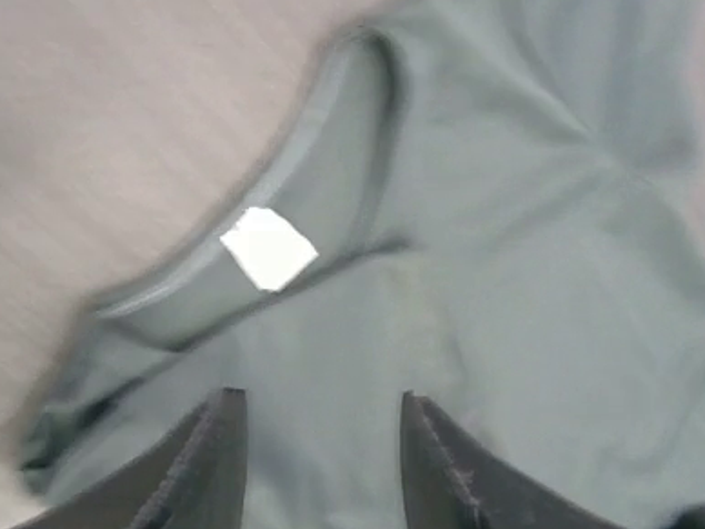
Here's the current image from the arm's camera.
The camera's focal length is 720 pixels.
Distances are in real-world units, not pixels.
Operator: how far the spot at <237, 115> from the spot at <198, 189>
No need to be exact. Say it as you would aloud.
Robot: thirty-five millimetres
Operator: When you look at this photo, can you tell me which of the two, the spot at <124, 202> or the spot at <375, 402>, is positioned farther away from the camera that took it?
Robot: the spot at <375, 402>
Operator: Say the depth of the spot at <237, 115>. No need to be exact. Say it as you would aloud.
Robot: two hundred ninety-three millimetres
Operator: need distance the spot at <375, 402> to the spot at <389, 402>
No need to be exact. Say it as you would aloud.
Robot: eight millimetres
Operator: From the spot at <209, 259>, how far is the spot at <124, 202>? No need to be exact. Say it as you would aloud.
Robot: thirty-nine millimetres
Operator: More than 700 millimetres between the camera and the spot at <389, 402>? Yes or no?
Robot: no
Operator: What's the distance to the spot at <209, 259> from the camera position? No need to be exact. Say it as you would aloud.
Robot: two hundred eighty-three millimetres
Operator: The spot at <198, 189> — depth? No need to be exact. Say it as you would aloud.
Robot: two hundred eighty-two millimetres
